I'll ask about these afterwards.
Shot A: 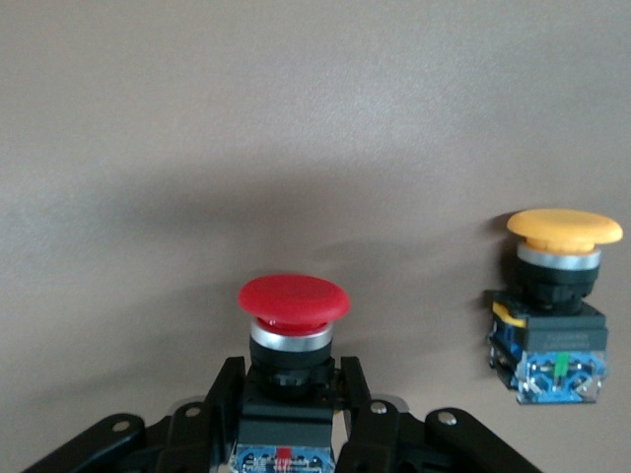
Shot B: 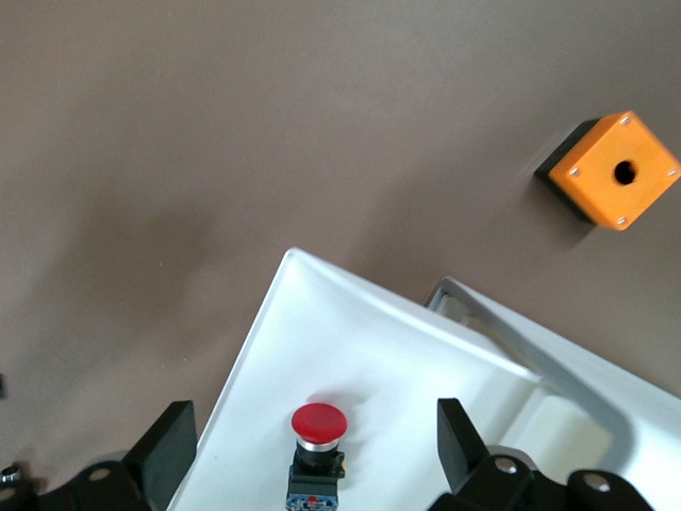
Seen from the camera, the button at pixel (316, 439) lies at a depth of 27cm.
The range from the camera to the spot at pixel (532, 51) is 39cm.
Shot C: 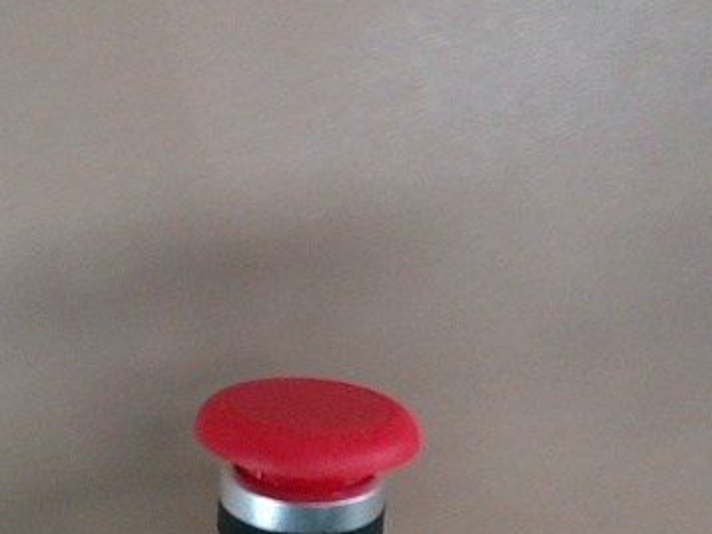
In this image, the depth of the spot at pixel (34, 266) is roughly 28cm.
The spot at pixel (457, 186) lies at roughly 28cm from the camera.
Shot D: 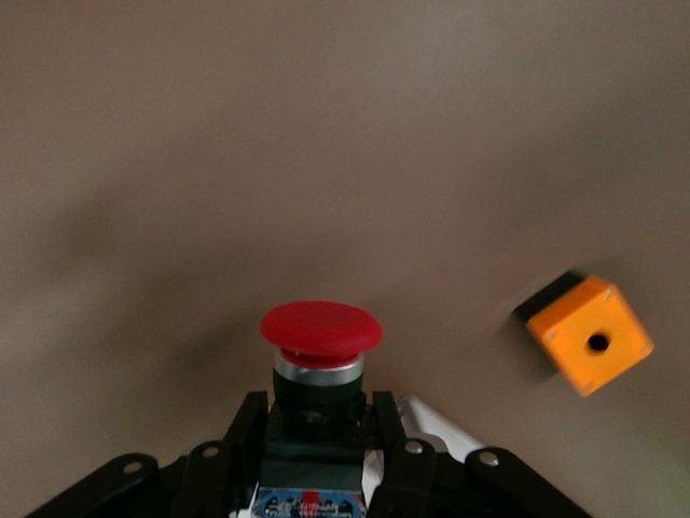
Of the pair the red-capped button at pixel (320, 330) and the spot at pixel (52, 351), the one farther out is the spot at pixel (52, 351).
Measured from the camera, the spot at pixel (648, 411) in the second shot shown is 22cm away.
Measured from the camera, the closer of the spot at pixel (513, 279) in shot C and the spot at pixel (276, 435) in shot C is the spot at pixel (276, 435) in shot C.
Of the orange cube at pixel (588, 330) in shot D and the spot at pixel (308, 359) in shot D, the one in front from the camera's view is the spot at pixel (308, 359) in shot D.
